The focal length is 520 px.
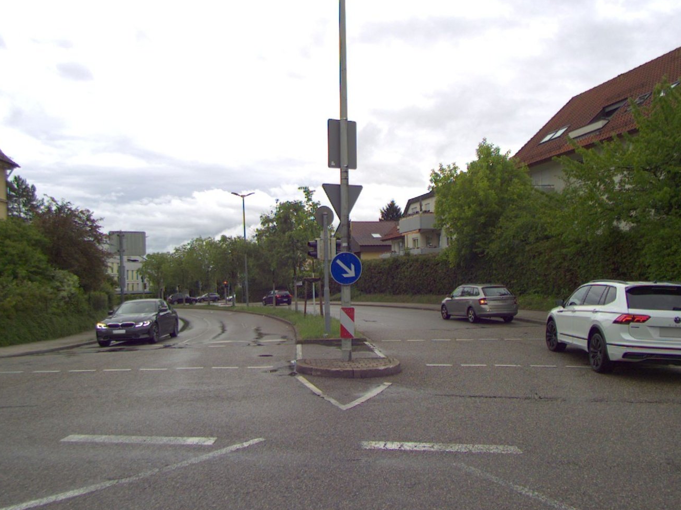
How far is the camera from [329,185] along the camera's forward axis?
9805 millimetres

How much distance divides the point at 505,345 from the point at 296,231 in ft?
37.3

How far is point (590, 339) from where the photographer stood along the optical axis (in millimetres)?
10250

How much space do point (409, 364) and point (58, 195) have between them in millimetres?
20620

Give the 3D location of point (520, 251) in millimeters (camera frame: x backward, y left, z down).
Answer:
(-26983, -9036, -153)

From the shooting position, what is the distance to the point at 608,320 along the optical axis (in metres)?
9.34

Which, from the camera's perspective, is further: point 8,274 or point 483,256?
point 483,256

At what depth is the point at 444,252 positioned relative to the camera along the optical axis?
33159mm

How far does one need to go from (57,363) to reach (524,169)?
3360 centimetres

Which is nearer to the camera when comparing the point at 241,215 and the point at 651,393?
the point at 651,393

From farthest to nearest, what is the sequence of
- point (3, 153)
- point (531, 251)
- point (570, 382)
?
point (3, 153) → point (531, 251) → point (570, 382)

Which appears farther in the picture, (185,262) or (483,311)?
(185,262)

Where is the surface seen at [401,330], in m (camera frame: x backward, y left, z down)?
(-15.30, -1.77, 2.14)

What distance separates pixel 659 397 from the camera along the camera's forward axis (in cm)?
729

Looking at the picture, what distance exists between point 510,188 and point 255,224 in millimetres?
15034

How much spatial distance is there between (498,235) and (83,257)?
21.2m

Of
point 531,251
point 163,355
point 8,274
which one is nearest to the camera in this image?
point 163,355

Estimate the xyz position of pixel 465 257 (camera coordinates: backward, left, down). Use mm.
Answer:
(-31869, -7482, 204)

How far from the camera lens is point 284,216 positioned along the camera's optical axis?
25.7 metres

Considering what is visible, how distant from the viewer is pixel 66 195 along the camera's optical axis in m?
23.5

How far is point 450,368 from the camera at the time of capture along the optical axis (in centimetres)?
922

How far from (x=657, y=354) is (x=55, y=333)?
17710 millimetres

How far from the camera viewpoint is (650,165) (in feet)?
65.4
